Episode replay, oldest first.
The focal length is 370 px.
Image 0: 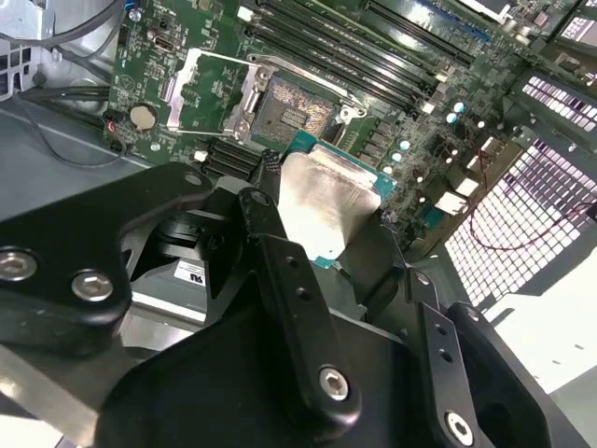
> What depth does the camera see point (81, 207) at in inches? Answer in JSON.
{"result_in": 2.9}
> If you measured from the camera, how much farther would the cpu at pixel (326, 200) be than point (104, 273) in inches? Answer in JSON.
{"result_in": 3.3}
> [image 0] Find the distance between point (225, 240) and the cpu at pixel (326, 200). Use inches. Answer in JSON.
{"result_in": 2.1}
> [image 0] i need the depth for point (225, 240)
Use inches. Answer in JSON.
{"result_in": 4.2}
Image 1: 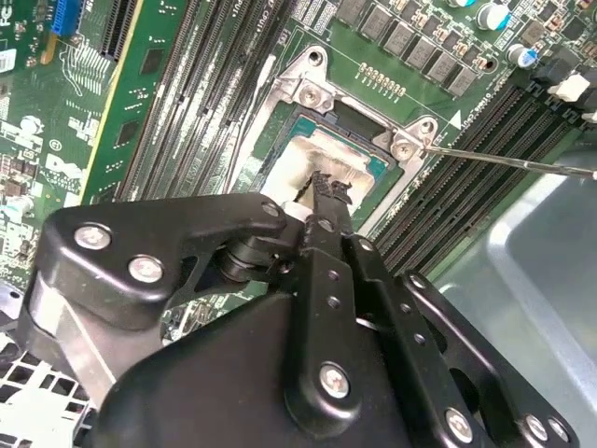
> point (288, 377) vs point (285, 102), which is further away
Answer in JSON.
{"result": "point (285, 102)"}
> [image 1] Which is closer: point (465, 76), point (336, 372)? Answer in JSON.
{"result": "point (336, 372)"}
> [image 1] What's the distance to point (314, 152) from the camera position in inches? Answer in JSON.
{"result_in": 6.2}
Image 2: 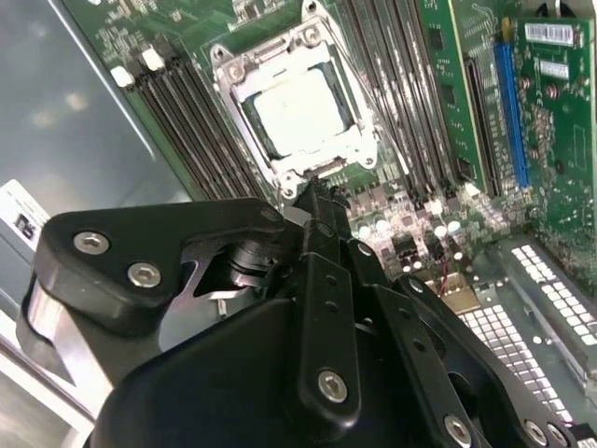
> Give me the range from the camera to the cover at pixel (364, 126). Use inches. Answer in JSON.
{"result_in": 8.8}
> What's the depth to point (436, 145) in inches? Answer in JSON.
{"result_in": 8.9}
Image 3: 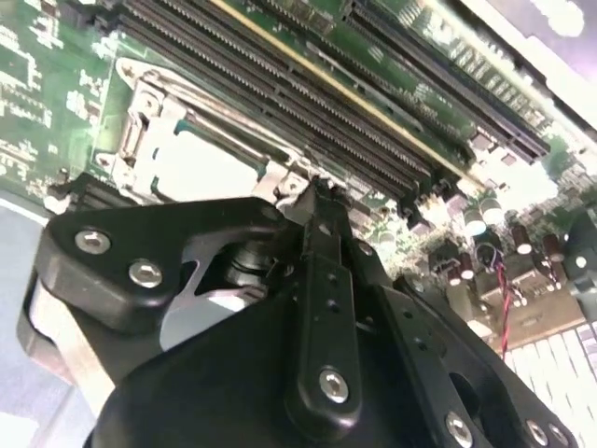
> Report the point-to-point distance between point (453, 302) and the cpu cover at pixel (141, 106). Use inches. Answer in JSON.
{"result_in": 7.1}
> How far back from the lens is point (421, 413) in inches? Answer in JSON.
{"result_in": 2.6}
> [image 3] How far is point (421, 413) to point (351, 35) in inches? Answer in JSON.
{"result_in": 4.5}
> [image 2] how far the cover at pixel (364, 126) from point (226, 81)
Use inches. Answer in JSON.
{"result_in": 3.3}
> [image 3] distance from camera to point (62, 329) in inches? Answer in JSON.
{"result_in": 2.7}
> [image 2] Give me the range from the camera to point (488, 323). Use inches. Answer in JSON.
{"result_in": 9.5}
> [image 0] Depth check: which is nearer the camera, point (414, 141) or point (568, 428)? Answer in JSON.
{"result": "point (568, 428)"}
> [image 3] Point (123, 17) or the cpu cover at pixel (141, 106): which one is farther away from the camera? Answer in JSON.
{"result": "cpu cover at pixel (141, 106)"}
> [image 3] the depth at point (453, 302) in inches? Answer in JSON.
{"result_in": 7.8}
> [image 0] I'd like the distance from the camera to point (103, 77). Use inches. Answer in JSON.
{"result_in": 11.7}
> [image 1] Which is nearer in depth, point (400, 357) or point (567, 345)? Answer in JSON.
{"result": "point (400, 357)"}
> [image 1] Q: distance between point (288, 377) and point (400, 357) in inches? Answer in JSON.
{"result_in": 1.1}
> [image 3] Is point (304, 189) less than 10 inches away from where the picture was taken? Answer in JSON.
{"result": true}
